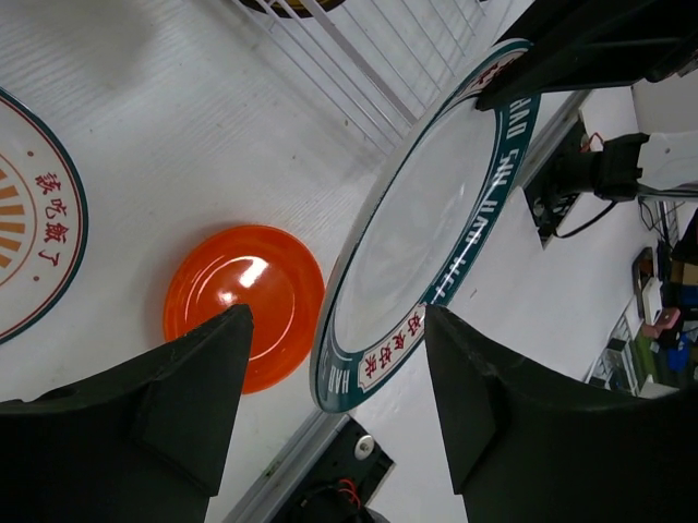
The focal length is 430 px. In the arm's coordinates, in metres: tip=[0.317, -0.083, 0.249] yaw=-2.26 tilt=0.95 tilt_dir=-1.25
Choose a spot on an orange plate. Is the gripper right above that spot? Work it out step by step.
Orange plate: pixel (255, 266)
Spot straight below the gripper: (168, 258)
Offset right in the picture ≈ 0.073 m
Offset up in the picture ≈ -0.011 m
Picture right, in the arm's axes = (cos(yaw), sin(yaw)) = (cos(-2.26), sin(-2.26)) = (-0.636, -0.772)
Picture up, in the arm's axes = (-sin(yaw), cos(yaw)) = (0.772, -0.636)
Move = offset right × picture right + offset up × picture up = 0.073 × (-0.636, -0.772) + (-0.011) × (0.772, -0.636) = (-0.055, -0.049) m
New position = tip + move = (0.317, -0.083) + (-0.055, -0.049) = (0.262, -0.132) m
Length of the move = √((-0.055)² + (-0.049)²) = 0.074 m
Lined up (within 0.02 m)? 0.074 ≥ 0.02, so no
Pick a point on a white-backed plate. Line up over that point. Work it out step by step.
White-backed plate: pixel (428, 217)
Spot straight below the gripper: (168, 258)
Offset right in the picture ≈ 0.082 m
Offset up in the picture ≈ 0.033 m
Picture right, in the arm's axes = (cos(yaw), sin(yaw)) = (cos(-2.26), sin(-2.26)) = (-0.636, -0.772)
Picture up, in the arm's axes = (-sin(yaw), cos(yaw)) = (0.772, -0.636)
Move = offset right × picture right + offset up × picture up = 0.082 × (-0.636, -0.772) + 0.033 × (0.772, -0.636) = (-0.027, -0.084) m
New position = tip + move = (0.317, -0.083) + (-0.027, -0.084) = (0.290, -0.167) m
Length of the move = √((-0.027)² + (-0.084)²) = 0.088 m
Lined up before the move (within 0.02 m)? 0.088 ≥ 0.02, so no
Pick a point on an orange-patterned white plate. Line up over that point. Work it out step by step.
Orange-patterned white plate: pixel (41, 195)
Spot straight below the gripper: (168, 258)
Offset right in the picture ≈ -0.078 m
Offset up in the picture ≈ 0.048 m
Picture right, in the arm's axes = (cos(yaw), sin(yaw)) = (cos(-2.26), sin(-2.26)) = (-0.636, -0.772)
Picture up, in the arm's axes = (-sin(yaw), cos(yaw)) = (0.772, -0.636)
Move = offset right × picture right + offset up × picture up = -0.078 × (-0.636, -0.772) + 0.048 × (0.772, -0.636) = (0.087, 0.030) m
New position = tip + move = (0.317, -0.083) + (0.087, 0.030) = (0.404, -0.053) m
Length of the move = √(0.087² + 0.030²) = 0.092 m
Lined up before the move (within 0.02 m)? 0.092 ≥ 0.02, so no
